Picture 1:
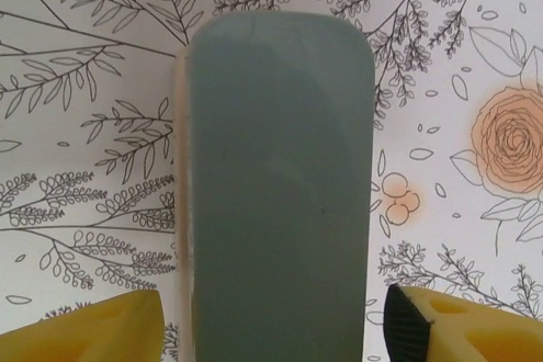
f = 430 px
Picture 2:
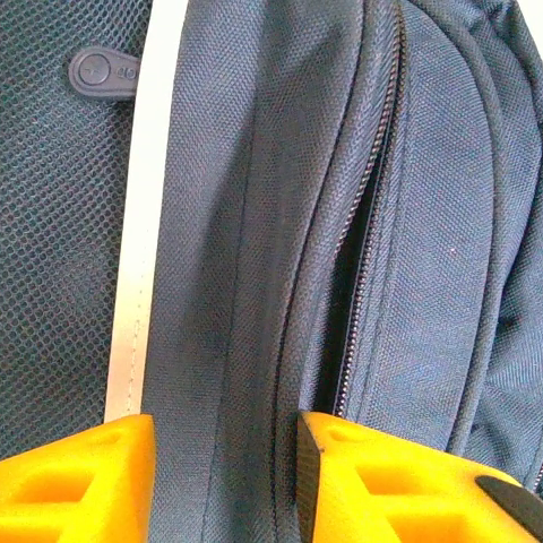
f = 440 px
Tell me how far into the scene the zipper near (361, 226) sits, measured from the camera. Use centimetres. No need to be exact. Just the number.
10
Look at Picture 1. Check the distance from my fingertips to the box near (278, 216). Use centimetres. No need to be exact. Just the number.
3
